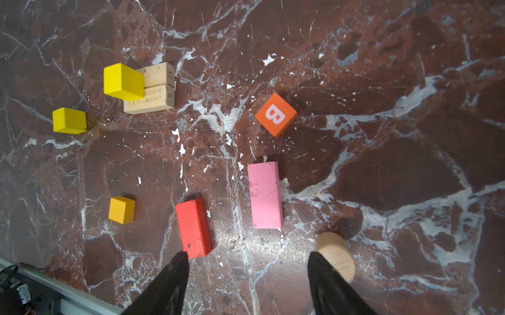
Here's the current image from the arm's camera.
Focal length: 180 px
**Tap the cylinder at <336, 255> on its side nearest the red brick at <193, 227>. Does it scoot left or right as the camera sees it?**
right

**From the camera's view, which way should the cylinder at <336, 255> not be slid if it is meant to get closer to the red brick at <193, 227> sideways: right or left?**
right

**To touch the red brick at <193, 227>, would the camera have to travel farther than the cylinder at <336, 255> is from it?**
yes

